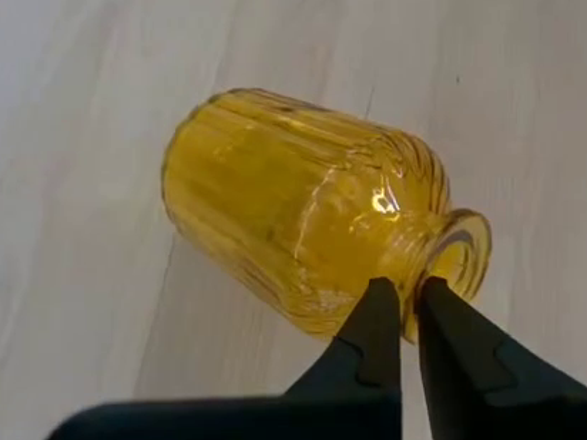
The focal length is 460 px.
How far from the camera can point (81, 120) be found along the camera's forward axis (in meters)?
0.200

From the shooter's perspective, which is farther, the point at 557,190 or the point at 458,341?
the point at 557,190

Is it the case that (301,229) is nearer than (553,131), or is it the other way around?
(301,229)

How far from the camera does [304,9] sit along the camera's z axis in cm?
21.0

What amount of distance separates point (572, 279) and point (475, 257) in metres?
0.091

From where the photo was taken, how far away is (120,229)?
19.1cm

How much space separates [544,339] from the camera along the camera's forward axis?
179 mm

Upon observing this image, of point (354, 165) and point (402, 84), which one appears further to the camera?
point (402, 84)

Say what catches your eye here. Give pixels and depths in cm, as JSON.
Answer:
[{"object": "yellow ribbed vase", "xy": [302, 207], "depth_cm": 11.9}]

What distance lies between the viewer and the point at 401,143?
0.406 ft

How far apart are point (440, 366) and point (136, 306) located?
0.454ft

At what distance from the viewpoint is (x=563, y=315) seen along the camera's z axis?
0.181 m

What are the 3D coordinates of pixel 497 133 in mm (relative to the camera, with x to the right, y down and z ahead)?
(92, -39, 198)

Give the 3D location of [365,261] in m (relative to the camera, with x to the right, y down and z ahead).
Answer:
(0.018, 0.010, 0.114)

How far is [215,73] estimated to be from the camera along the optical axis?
0.669 ft

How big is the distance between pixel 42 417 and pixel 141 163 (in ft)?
0.328

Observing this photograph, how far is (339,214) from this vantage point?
116 mm

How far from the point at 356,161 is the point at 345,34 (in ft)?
0.367
